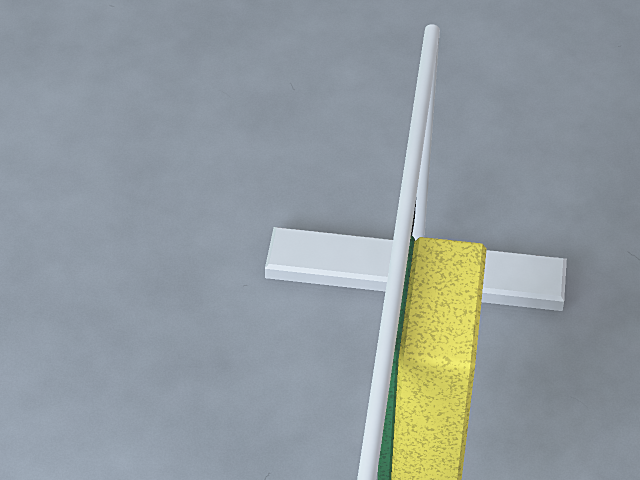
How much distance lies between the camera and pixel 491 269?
898mm

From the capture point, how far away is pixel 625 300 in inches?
35.42

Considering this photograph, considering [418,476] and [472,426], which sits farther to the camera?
[472,426]

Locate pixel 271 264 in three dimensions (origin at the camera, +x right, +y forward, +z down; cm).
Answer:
(-2.6, 90.0, 1.3)

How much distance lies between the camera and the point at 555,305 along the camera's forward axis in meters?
0.890

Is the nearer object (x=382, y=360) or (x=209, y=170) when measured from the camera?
(x=382, y=360)

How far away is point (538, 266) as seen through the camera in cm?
89.9

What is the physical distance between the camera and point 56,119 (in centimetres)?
98.8

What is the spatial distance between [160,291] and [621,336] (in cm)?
24.6

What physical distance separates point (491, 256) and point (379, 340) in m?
0.259

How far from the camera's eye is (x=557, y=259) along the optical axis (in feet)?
2.961

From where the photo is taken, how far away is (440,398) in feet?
2.229

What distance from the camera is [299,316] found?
35.13 inches

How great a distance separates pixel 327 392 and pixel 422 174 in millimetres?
122

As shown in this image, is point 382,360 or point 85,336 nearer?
point 382,360

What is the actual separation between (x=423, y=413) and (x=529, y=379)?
189 mm

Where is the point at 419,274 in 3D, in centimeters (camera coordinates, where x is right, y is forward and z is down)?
(4.1, 69.1, 1.4)

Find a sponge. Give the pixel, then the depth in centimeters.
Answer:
[433, 362], 66.3 centimeters
